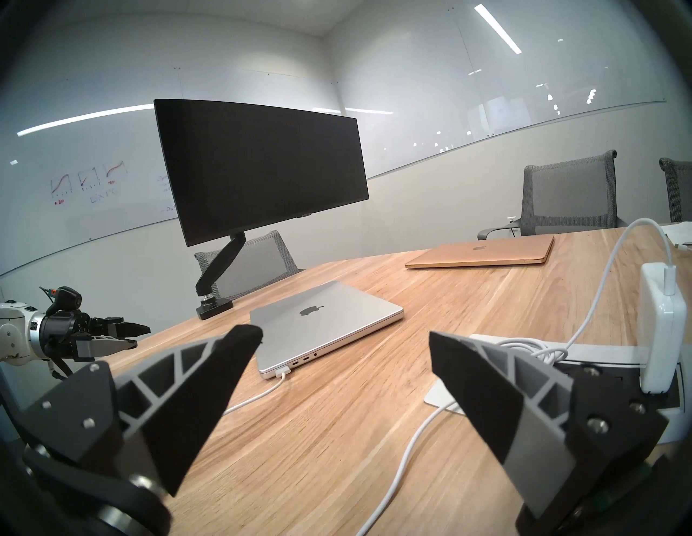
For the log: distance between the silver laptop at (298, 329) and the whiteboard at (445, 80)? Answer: about 251.5 cm
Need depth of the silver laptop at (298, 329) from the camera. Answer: about 41.9 cm
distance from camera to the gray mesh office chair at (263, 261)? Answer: about 137.0 cm
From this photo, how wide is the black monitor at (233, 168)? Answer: about 35.5 cm
